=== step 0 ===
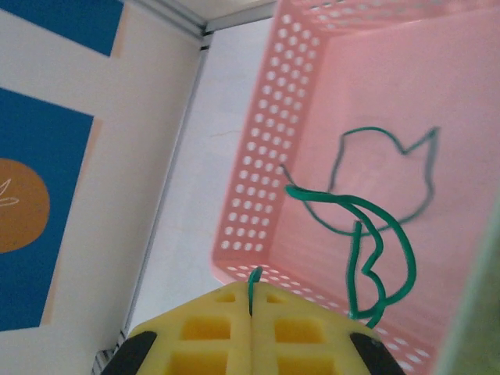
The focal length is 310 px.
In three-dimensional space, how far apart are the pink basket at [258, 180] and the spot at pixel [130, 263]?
Approximately 46.8 cm.
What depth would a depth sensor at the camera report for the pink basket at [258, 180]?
Approximately 32.2 cm.
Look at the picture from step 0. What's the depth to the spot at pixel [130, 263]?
Approximately 66.5 cm.
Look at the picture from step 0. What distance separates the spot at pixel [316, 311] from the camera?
Approximately 7.2 cm.
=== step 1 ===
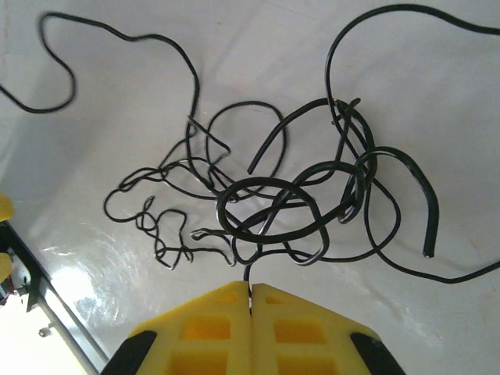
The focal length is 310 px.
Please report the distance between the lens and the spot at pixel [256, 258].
Approximately 16.3 cm.
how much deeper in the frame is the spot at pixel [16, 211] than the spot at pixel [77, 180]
Approximately 7.5 cm.
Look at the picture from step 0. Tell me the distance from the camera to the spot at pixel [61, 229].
Approximately 56.0 cm.
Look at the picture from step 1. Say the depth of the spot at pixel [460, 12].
Approximately 10.3 cm.
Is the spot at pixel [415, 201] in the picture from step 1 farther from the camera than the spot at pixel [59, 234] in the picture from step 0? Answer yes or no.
No.
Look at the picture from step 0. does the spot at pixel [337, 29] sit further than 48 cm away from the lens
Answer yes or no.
No.
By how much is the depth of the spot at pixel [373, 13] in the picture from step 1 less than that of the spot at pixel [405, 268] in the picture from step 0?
13.4 cm.
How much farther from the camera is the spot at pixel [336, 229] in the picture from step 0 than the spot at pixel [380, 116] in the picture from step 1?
17.6 cm.
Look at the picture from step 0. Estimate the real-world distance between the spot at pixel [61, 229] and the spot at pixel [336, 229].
Approximately 50.5 cm.
